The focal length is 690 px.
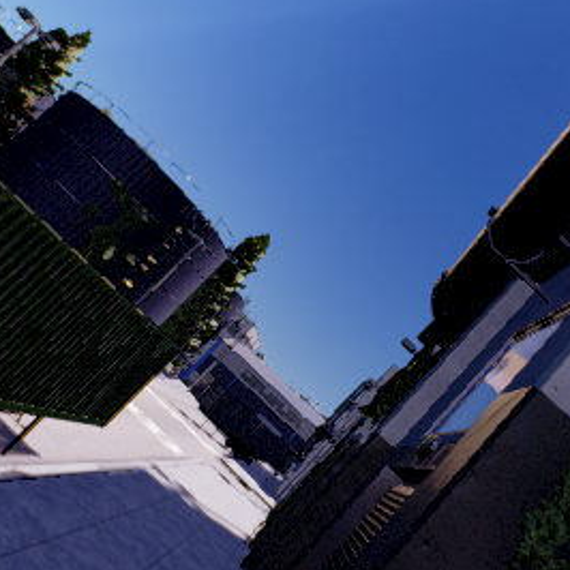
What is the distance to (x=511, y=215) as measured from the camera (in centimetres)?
1073

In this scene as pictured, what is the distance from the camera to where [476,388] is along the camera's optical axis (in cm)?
1186

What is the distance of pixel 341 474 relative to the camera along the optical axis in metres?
14.3

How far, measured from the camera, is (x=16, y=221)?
24.3ft

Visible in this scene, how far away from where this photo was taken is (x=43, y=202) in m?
53.6

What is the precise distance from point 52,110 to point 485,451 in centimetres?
5876

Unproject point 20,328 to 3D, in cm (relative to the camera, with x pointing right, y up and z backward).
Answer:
(-329, -62, -917)

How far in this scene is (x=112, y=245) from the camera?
176 feet

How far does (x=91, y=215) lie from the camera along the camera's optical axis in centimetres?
5366

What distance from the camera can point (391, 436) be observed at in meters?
14.4

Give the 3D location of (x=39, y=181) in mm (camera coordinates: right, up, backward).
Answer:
(-17585, 7274, -54115)

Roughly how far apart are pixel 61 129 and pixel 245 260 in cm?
2334

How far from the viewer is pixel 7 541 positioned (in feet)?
30.6

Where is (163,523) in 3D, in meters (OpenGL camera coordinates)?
(-2.88, -5.93, -16.81)
